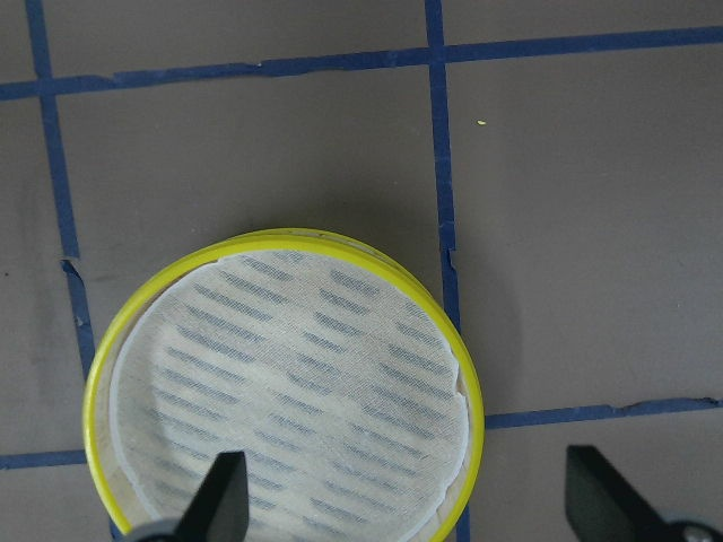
distance camera to the spot at pixel x=388, y=63 ... 0.315 m
the spot at pixel x=67, y=525 z distance from camera ... 0.359 m
depth to the spot at pixel x=547, y=517 ... 0.366 m
distance camera to the spot at pixel x=175, y=164 ... 0.322 m
viewer distance to the spot at pixel x=575, y=35 ... 0.315 m
